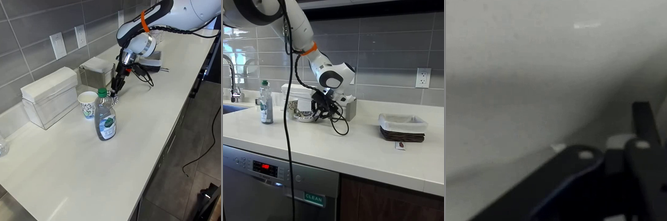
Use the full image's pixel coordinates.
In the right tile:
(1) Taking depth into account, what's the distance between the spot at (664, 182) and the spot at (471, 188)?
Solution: 8.2 centimetres.
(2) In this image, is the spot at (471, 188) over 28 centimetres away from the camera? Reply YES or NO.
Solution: NO.
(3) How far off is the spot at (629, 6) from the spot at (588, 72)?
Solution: 3.0 centimetres.
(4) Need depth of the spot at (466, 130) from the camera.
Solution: 14.0 centimetres.
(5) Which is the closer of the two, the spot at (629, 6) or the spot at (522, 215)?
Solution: The spot at (522, 215).
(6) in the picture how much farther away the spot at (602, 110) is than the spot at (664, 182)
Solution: 7.1 centimetres.
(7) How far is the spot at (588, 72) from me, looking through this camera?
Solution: 15.5 centimetres.
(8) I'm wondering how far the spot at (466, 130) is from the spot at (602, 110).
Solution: 5.9 centimetres.
